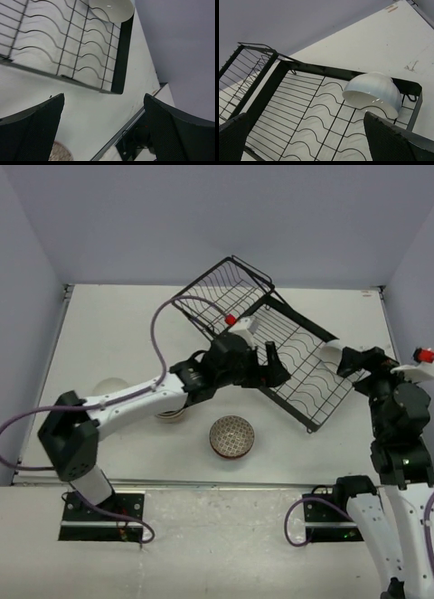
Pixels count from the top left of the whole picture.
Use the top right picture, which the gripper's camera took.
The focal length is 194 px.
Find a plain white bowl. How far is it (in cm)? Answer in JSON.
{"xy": [373, 93], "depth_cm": 33.8}
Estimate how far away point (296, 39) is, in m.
0.687
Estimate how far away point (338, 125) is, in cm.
45.0
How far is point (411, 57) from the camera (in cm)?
47.4
